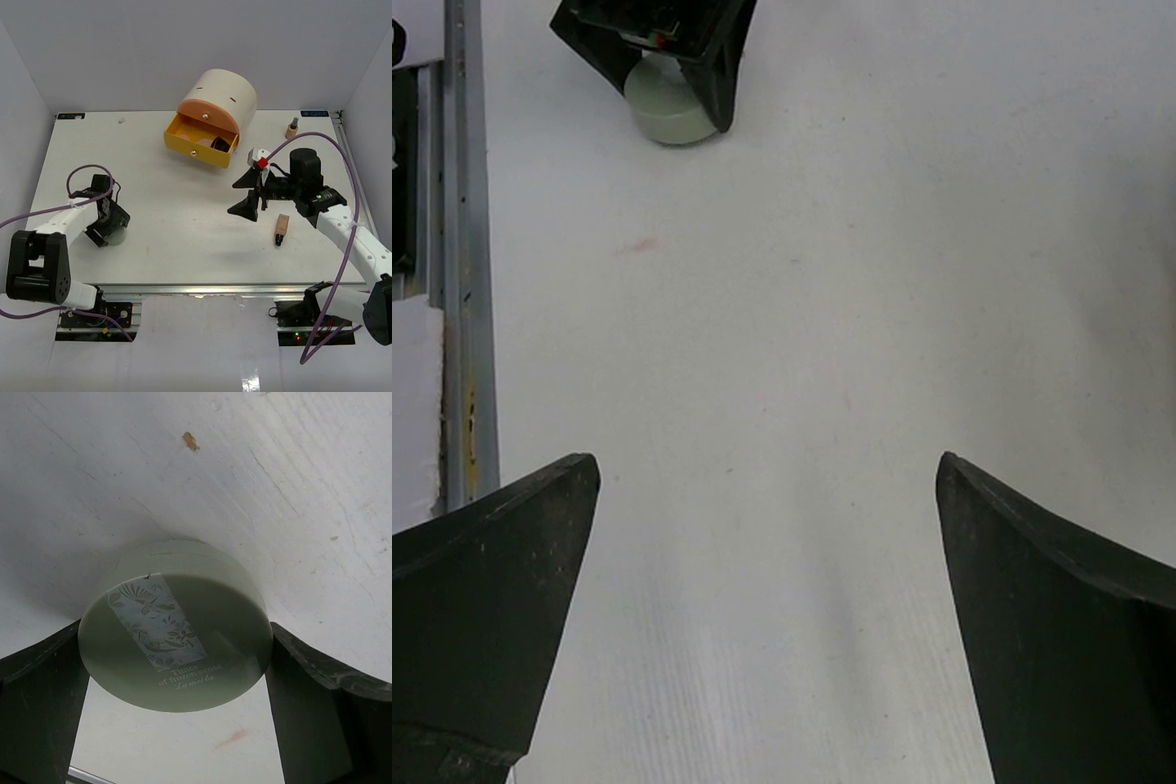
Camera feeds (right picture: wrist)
Q: Check the distance from my fingertips to the pale green jar seen at (673, 112).
A: 368 mm.
